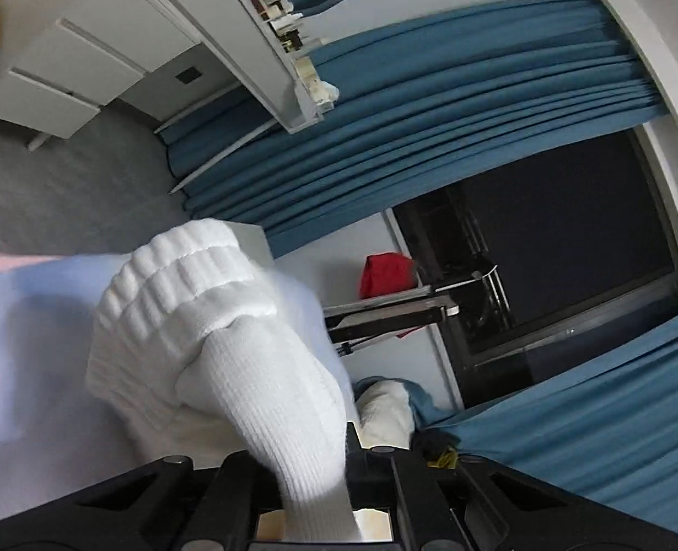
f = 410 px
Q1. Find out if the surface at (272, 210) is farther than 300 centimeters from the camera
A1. no

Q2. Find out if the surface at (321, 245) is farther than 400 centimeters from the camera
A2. no

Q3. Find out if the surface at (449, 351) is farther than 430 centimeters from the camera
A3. no

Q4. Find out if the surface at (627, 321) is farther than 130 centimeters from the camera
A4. yes

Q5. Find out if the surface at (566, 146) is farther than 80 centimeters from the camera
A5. yes

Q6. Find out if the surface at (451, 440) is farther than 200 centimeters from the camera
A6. no

